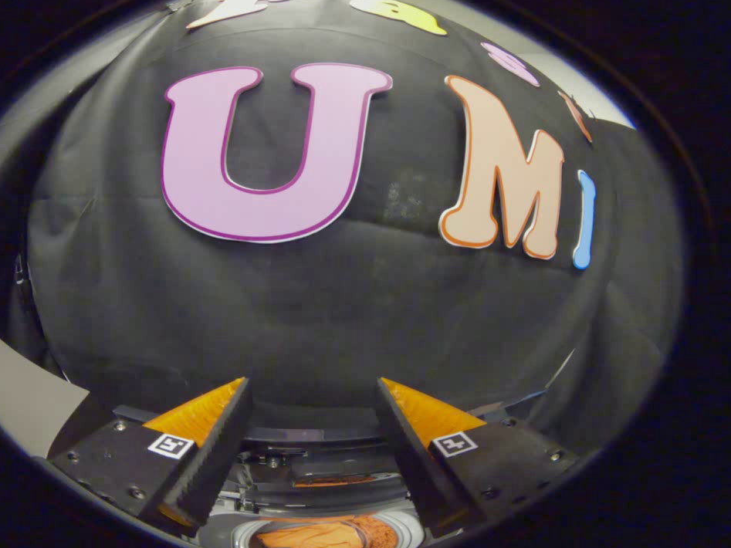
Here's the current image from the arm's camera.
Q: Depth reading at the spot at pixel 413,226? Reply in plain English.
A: I'd estimate 30.8 centimeters.
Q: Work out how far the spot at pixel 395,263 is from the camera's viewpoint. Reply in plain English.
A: It's 32.3 centimeters away.
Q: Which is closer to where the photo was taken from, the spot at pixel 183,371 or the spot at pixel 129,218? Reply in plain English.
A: The spot at pixel 129,218, by the look of it.
